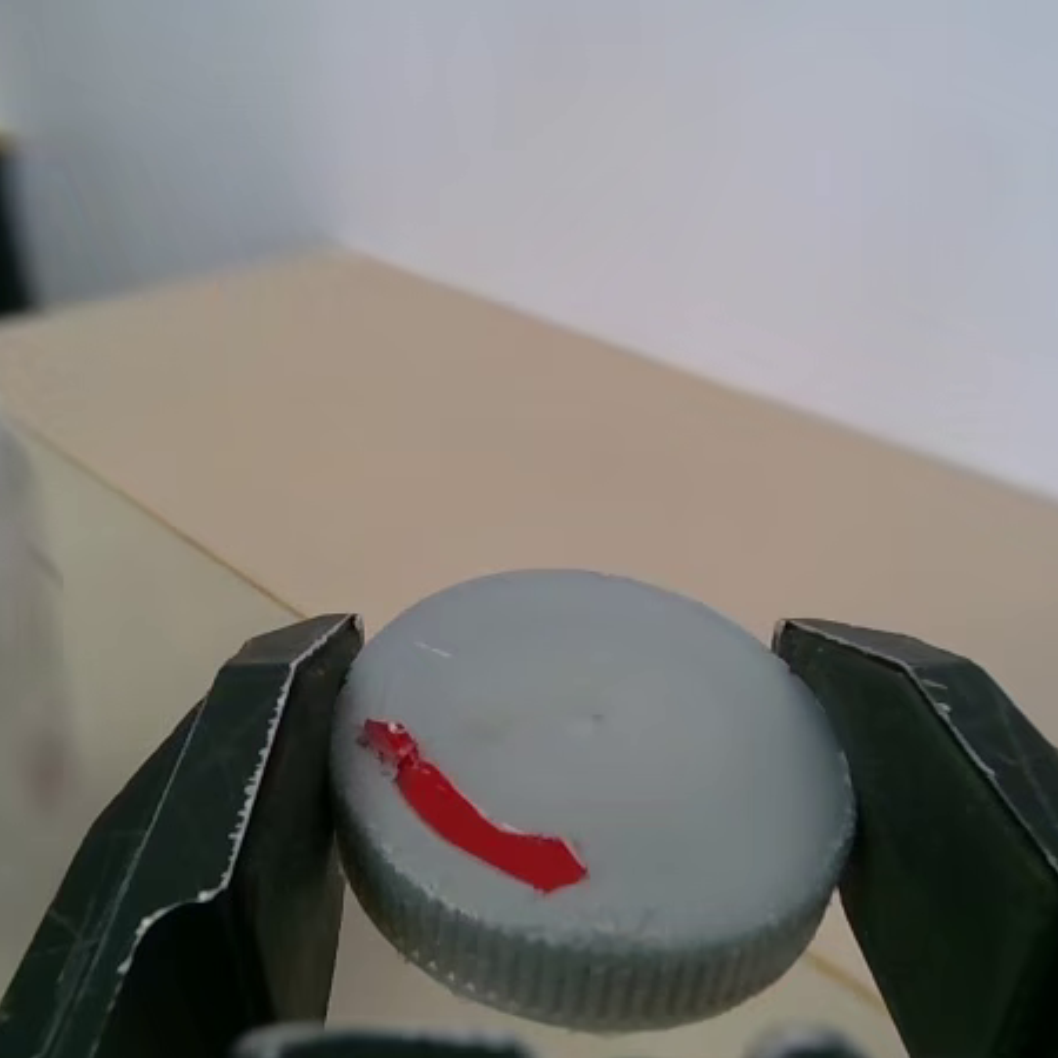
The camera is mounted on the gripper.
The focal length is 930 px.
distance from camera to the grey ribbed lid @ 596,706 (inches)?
3.4 inches.
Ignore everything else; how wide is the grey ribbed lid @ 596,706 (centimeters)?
4.3 centimeters.
